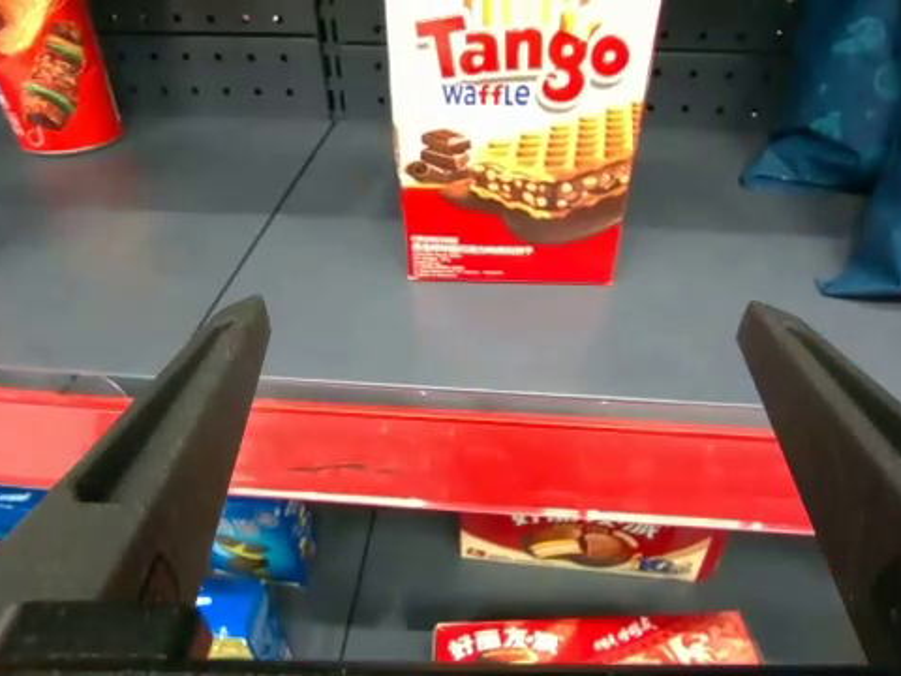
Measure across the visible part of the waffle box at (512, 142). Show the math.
Actual span ~ 10.8 cm
Endpoints: (397, 142), (639, 142)
Span in pixels = 639 - 397 = 242 px
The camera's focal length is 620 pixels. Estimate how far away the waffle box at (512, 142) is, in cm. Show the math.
Depth = focal length * actual span / span in pixels = 620 * 10.8 / 242 = 27.7 cm
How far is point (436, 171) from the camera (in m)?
0.277
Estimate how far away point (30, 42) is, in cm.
37.9
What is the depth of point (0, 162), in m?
0.415
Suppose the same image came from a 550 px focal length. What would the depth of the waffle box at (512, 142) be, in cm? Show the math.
Depth = focal length * actual span / span in pixels = 550 * 10.8 / 242 = 24.5 cm
